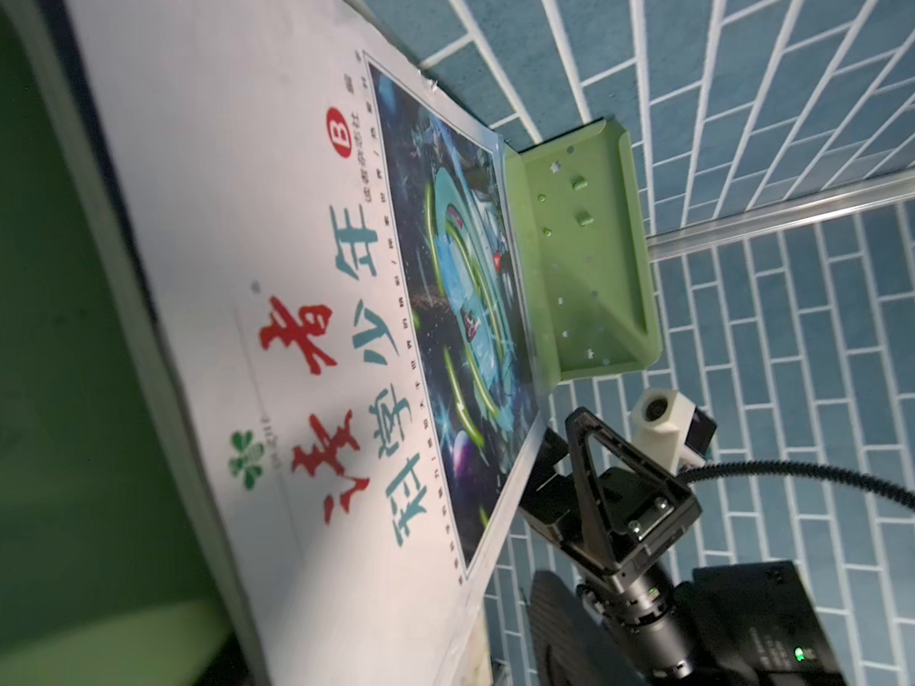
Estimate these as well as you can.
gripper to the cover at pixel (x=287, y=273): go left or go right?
left
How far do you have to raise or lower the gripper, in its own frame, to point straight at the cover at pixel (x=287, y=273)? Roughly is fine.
up by 6 centimetres
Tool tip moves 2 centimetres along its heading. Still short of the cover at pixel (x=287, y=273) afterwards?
yes
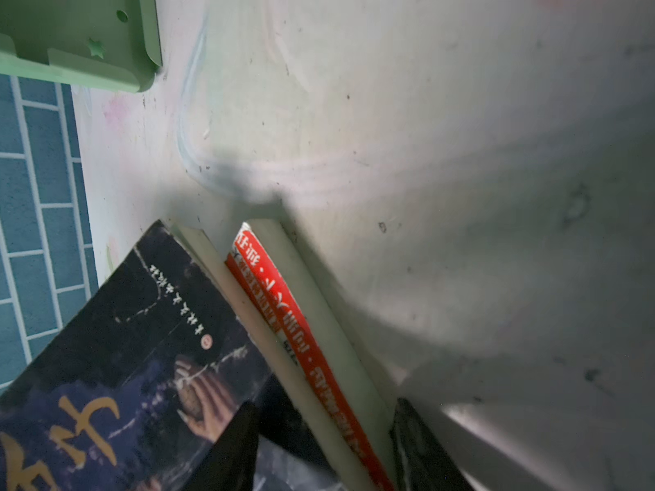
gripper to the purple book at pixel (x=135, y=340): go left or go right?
left
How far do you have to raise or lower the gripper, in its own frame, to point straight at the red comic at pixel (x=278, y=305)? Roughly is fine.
up by 3 centimetres
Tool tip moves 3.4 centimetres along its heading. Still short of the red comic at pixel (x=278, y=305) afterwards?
no
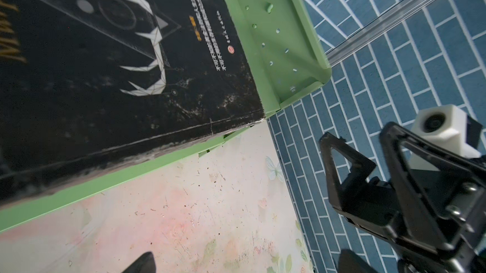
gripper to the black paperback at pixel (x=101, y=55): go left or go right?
left
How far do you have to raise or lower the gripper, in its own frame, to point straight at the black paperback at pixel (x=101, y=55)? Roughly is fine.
up by 8 centimetres
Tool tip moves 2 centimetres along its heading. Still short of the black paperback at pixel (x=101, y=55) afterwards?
yes
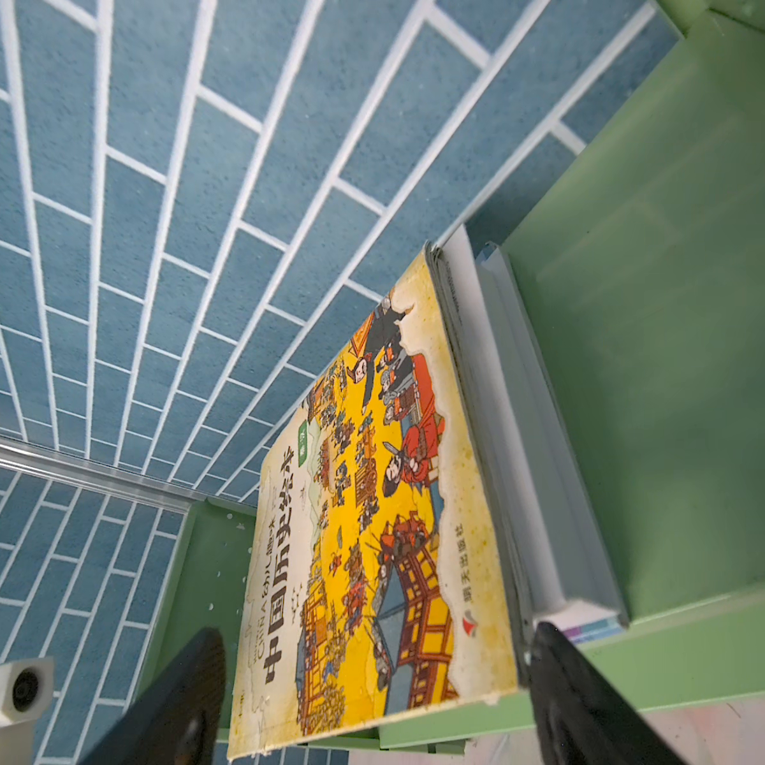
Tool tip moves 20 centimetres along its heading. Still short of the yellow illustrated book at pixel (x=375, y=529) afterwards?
no
